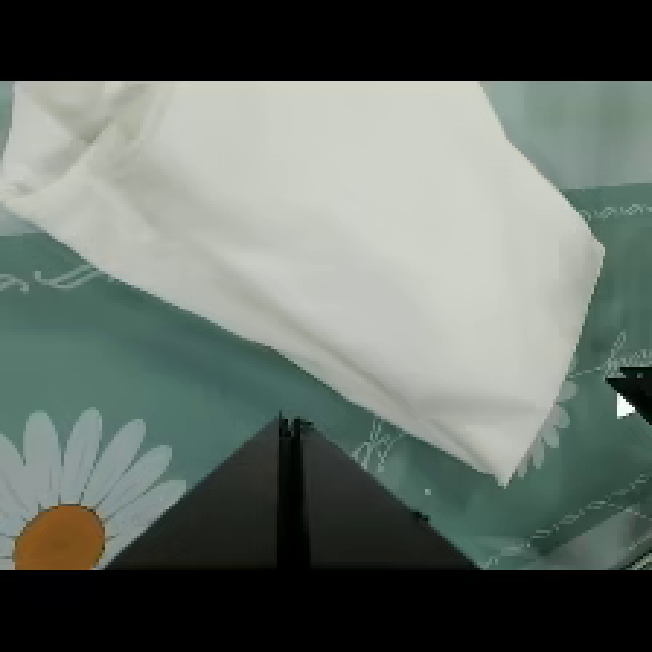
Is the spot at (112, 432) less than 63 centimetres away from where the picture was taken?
yes
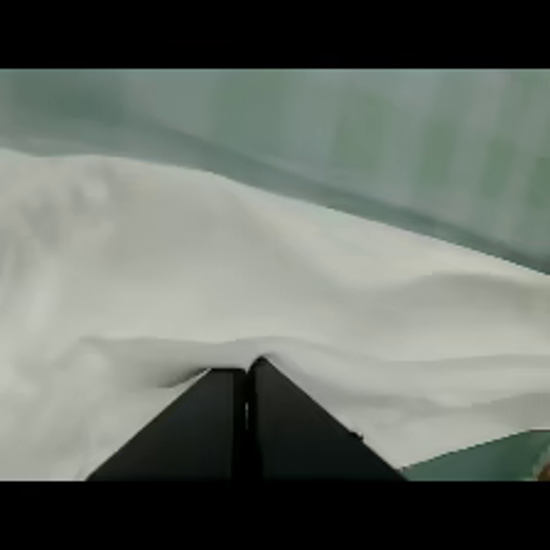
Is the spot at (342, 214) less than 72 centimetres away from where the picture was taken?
yes
